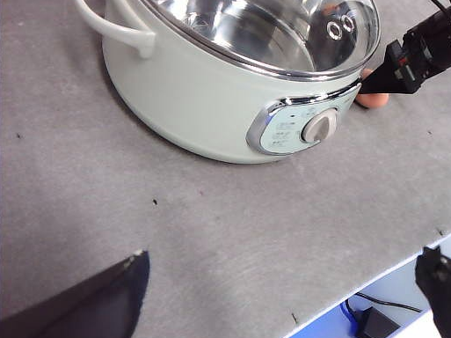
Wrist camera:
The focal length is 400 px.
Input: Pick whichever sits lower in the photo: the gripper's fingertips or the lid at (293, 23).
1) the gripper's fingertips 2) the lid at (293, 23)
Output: 1
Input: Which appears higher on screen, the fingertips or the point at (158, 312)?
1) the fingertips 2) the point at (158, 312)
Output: 1
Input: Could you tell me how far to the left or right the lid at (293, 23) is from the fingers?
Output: right 0.009 m
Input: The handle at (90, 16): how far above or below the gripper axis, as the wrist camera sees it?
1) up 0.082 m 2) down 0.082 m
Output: 1
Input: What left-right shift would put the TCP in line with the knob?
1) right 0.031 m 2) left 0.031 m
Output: 1
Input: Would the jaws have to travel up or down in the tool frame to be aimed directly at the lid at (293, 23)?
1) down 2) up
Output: 2
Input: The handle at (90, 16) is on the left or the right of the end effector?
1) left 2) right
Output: 1
